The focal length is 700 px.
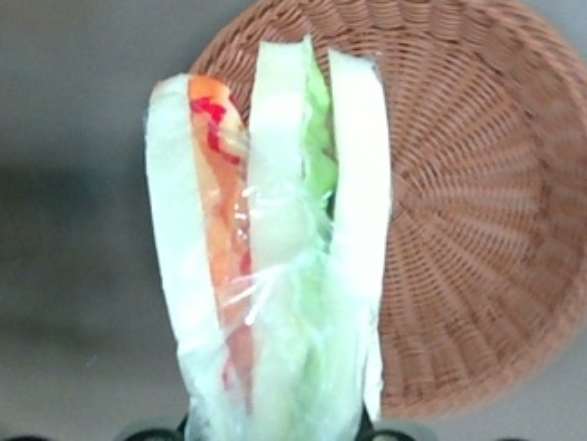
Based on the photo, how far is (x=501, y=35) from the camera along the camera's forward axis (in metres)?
0.417

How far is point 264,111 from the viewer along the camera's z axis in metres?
0.158

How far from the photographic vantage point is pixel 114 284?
0.537 meters

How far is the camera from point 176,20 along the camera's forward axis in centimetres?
48.4

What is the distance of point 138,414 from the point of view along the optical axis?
0.560 metres

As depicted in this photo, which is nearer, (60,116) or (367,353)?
(367,353)

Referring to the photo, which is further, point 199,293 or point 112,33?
point 112,33

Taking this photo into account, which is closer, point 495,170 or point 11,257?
point 495,170

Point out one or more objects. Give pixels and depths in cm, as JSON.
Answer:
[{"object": "sandwich", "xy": [268, 243], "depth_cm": 14.5}, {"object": "basket", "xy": [503, 170], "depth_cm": 46.3}]

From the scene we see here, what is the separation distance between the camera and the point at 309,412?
0.130 m

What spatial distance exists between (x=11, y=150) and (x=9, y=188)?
2.9cm

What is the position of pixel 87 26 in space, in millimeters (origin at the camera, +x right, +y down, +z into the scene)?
(-144, -137, 494)

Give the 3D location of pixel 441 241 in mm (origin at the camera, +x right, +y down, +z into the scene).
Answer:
(102, 14, 480)

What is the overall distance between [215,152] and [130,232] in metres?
0.386

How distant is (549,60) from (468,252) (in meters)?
0.144

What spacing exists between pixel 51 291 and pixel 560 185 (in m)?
0.377

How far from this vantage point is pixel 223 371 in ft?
0.442

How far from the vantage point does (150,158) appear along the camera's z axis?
15.4 centimetres
